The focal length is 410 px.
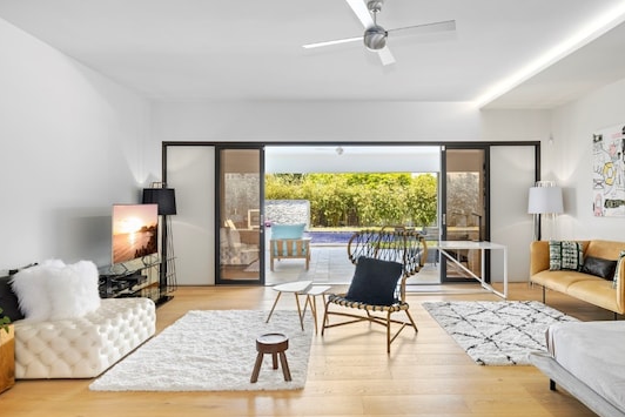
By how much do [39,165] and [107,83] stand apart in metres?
1.69

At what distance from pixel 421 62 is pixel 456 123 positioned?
6.83ft

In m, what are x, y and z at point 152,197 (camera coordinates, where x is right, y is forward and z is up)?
(-2.21, 5.77, 0.15)

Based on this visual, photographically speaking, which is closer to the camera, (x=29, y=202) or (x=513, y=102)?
(x=29, y=202)

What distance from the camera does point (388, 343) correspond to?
11.3ft

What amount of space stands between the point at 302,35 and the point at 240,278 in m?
3.96

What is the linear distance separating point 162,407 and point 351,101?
15.9ft

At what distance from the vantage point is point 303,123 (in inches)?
248

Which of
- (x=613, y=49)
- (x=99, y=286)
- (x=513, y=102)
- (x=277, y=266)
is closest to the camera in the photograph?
(x=613, y=49)

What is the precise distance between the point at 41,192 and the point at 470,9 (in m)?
4.19

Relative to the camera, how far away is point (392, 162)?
964 cm

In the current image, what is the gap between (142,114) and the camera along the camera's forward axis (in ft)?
20.1

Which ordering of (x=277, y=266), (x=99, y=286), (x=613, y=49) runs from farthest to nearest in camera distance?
(x=277, y=266) > (x=99, y=286) > (x=613, y=49)

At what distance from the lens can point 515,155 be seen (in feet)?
20.5

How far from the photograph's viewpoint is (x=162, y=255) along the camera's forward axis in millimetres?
6369

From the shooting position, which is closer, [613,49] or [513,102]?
[613,49]

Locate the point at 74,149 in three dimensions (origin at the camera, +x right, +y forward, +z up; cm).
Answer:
(-256, 454, 64)

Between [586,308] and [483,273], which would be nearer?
[586,308]

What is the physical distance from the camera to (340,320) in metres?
4.40

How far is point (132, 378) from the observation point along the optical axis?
9.96ft

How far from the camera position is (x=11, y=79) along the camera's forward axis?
366 centimetres

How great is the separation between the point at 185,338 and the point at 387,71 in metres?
3.63

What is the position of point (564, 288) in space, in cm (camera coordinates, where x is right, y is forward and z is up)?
(276, 433, -87)
